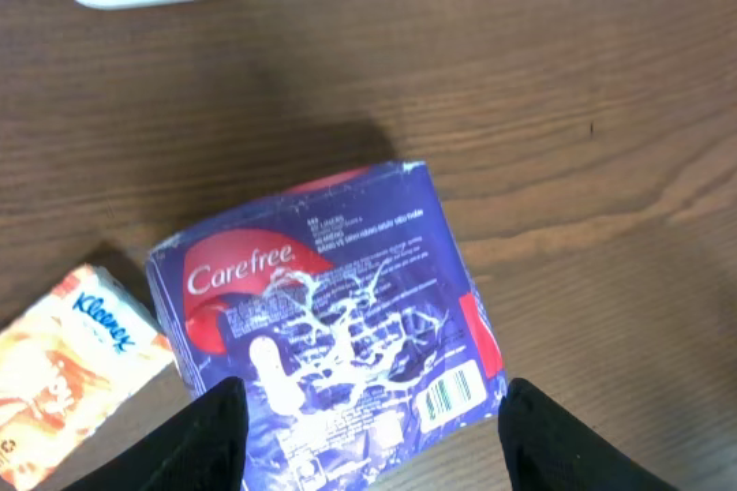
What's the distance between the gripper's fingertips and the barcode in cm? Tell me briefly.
About 9.6 cm straight-line.
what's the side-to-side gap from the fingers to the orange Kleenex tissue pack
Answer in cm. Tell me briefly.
Something like 12.3 cm to the left.
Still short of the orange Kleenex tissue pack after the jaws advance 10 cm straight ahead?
no
